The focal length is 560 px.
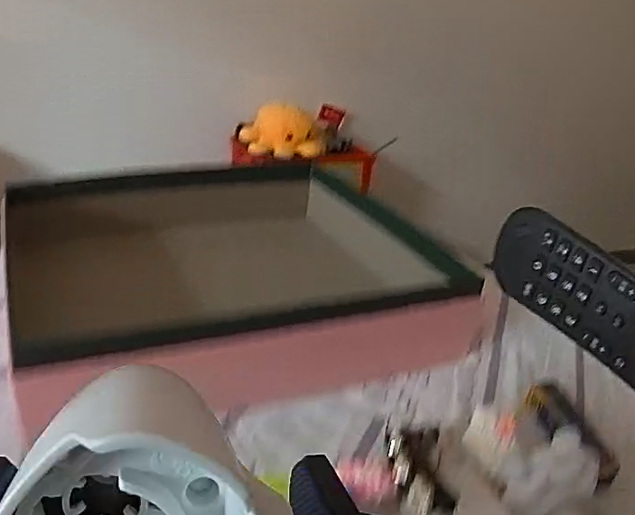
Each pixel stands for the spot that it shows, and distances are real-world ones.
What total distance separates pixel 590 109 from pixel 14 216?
2321 millimetres

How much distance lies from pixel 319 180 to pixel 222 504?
43.8 cm

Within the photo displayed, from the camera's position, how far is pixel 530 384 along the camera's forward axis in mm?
341

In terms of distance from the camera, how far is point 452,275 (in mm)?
361

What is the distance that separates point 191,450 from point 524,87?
2.09 m

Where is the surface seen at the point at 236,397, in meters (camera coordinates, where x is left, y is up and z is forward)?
(0.040, -0.071, 0.276)

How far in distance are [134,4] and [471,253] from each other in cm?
145.9

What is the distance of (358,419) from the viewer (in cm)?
29.0

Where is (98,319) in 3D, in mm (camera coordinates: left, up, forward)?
(134, -38, 322)

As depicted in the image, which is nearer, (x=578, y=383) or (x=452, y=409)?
(x=452, y=409)

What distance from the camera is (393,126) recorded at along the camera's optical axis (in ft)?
5.50

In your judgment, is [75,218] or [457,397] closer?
[457,397]

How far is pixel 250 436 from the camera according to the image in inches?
10.41

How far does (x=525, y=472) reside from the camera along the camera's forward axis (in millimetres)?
233

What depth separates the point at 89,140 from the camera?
4.121 ft

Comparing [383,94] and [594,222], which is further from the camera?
[594,222]

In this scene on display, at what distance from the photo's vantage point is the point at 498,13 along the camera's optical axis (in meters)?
1.71

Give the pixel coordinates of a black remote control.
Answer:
[606,308]
